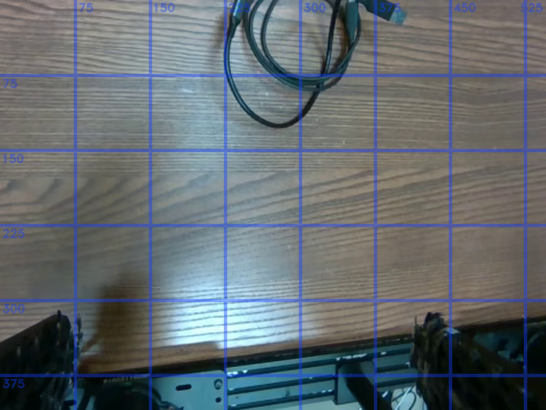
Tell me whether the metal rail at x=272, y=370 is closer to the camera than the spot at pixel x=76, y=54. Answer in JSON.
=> {"value": false}
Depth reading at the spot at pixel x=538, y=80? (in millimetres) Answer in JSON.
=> {"value_mm": 455}
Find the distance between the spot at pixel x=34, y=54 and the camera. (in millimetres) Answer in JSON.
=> {"value_mm": 311}
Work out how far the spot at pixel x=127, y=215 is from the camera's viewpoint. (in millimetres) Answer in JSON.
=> {"value_mm": 355}
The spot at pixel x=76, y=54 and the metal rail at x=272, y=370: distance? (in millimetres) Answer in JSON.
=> {"value_mm": 372}
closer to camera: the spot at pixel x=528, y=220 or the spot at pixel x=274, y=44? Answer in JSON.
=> {"value": "spot at pixel x=274, y=44"}
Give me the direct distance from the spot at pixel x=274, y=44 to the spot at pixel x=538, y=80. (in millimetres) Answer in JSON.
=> {"value_mm": 326}
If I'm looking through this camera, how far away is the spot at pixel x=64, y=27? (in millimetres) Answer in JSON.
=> {"value_mm": 314}
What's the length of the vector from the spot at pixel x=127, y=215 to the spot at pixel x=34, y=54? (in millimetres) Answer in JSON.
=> {"value_mm": 165}
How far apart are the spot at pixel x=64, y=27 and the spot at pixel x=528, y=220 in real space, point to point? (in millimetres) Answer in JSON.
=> {"value_mm": 567}
